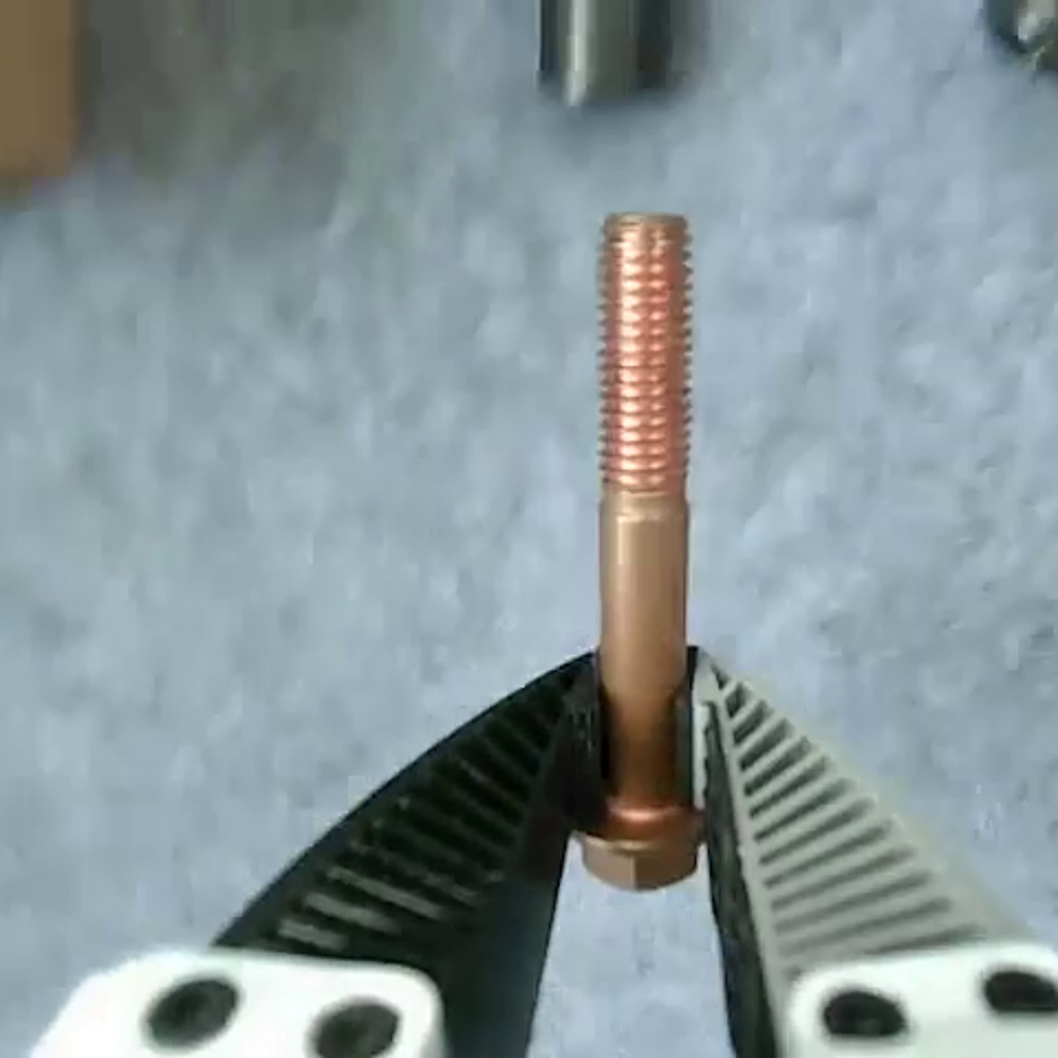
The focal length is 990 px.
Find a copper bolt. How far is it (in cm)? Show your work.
Location: (644, 847)
Edges: (641, 214), (641, 887)
Apparent size = 887 - 214 = 673 px
True size ≈ 7.5 cm
Distance from the camera = focal length * true size / apparent size = 990 * 7.5 / 673 = 11.0 cm
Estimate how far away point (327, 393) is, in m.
0.183
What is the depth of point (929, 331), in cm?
17.6
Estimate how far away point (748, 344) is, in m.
0.178
